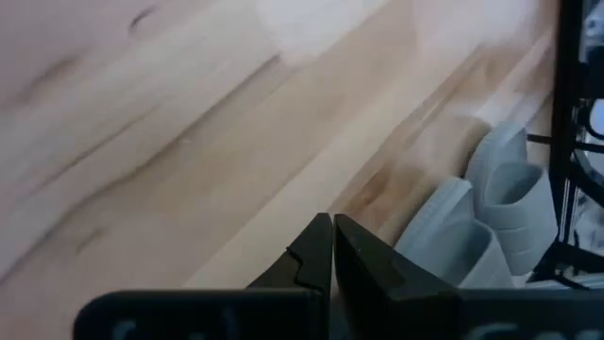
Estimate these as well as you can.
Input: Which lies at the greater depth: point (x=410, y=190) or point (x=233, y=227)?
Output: Point (x=410, y=190).
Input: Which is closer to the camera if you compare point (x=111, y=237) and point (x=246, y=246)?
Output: Point (x=111, y=237).
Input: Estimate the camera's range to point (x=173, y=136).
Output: 4.7 inches.
